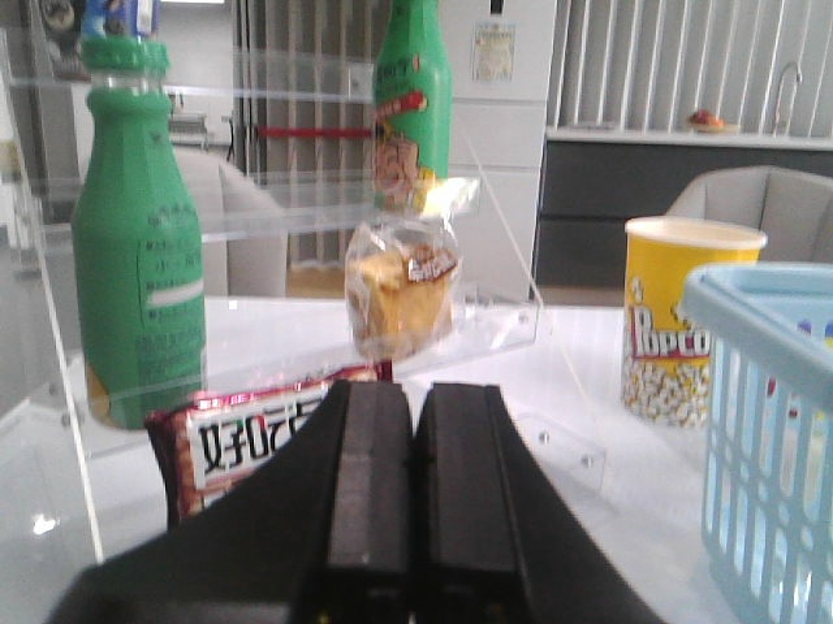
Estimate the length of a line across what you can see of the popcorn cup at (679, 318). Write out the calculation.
Physical size: about 20.5 cm
Edges: (661, 421), (698, 220)
Apparent size = sqrt((698 - 661)^2 + (421 - 220)^2) = 204 px
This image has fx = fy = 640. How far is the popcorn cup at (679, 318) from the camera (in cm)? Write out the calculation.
Distance from the camera = focal length * physical size / apparent size = 640 * 20.5 / 204 = 64.3 cm
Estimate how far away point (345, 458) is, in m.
0.090
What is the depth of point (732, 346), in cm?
32.7
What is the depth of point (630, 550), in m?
0.433
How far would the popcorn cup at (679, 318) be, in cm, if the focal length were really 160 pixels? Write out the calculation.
Distance from the camera = focal length * physical size / apparent size = 160 * 20.5 / 204 = 16.1 cm
